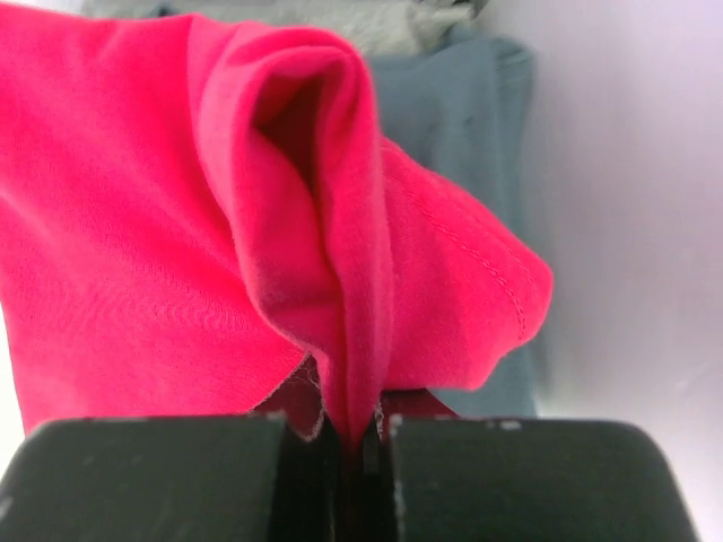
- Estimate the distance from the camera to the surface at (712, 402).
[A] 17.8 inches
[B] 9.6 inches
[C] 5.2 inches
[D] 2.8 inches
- C
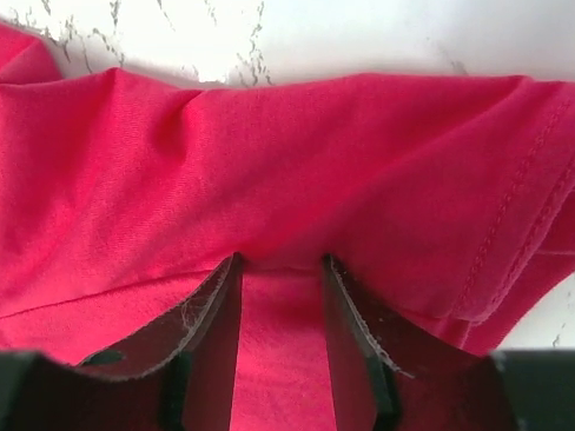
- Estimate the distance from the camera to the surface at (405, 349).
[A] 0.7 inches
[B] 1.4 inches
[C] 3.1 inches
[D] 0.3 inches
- C
